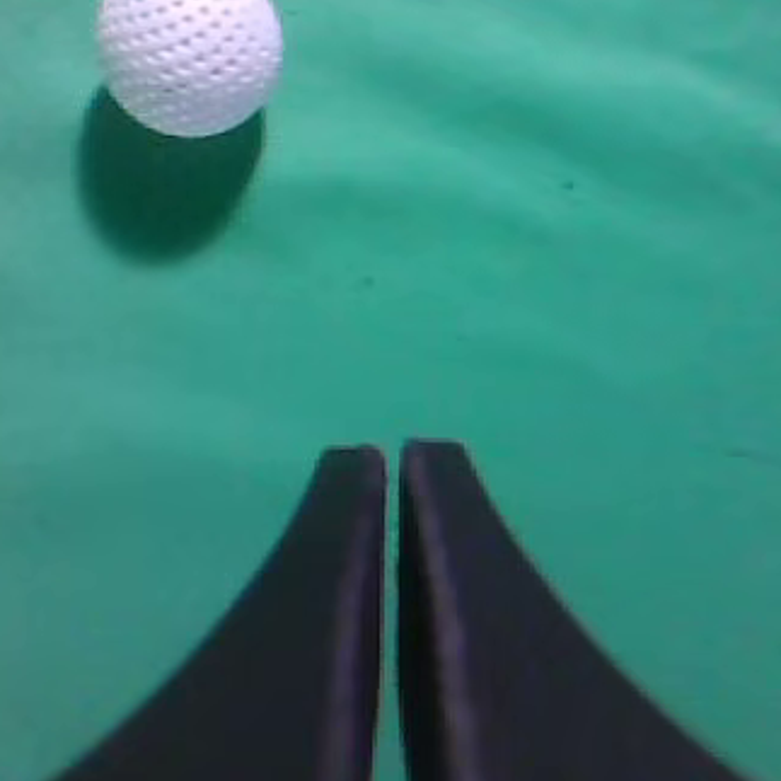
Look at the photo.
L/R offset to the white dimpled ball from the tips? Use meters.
Left: 0.04 metres.

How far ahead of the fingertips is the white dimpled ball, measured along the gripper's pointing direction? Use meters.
~0.14 metres.

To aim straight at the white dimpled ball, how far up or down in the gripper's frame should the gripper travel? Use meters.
Up: 0.02 metres.

